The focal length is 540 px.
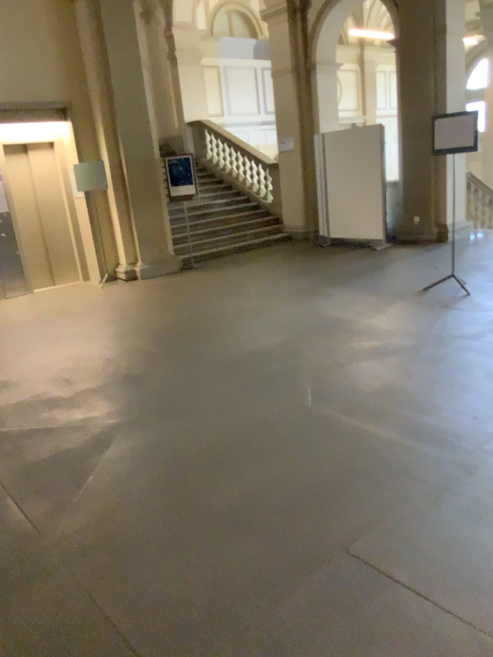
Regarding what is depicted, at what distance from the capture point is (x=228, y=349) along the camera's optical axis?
15.4 ft

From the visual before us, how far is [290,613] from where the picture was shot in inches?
74.4

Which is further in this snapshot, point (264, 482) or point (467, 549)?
point (264, 482)

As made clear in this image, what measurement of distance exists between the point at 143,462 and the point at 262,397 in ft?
3.23

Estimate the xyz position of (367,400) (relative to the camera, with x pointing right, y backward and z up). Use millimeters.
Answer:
(784, -3463, -509)

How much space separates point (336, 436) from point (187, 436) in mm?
886

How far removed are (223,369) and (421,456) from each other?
1.86 m

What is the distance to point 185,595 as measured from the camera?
2021 mm

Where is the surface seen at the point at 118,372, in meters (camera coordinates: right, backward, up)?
(-1.06, -4.47, -0.42)

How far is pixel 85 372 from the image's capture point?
4.55 meters

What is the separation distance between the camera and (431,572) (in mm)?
2000

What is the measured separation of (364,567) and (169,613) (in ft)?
2.46

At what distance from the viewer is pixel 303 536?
7.48 ft

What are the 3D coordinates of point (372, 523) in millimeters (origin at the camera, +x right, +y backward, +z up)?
(545, -2309, -868)

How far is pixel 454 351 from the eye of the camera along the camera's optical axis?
4070mm

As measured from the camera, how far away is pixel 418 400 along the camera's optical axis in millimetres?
3379

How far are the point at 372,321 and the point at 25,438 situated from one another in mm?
3104

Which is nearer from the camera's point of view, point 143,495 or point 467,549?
point 467,549

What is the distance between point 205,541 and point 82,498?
2.56 feet

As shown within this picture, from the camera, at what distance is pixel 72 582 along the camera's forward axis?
7.05 feet
